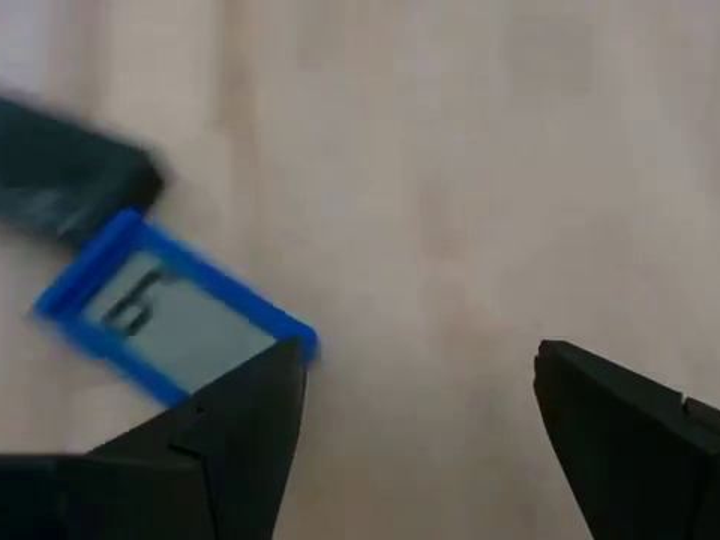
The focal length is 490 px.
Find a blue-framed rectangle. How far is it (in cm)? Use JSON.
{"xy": [134, 263], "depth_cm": 13.0}
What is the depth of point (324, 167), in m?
0.149
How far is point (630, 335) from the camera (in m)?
0.133
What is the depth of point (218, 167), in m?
0.148
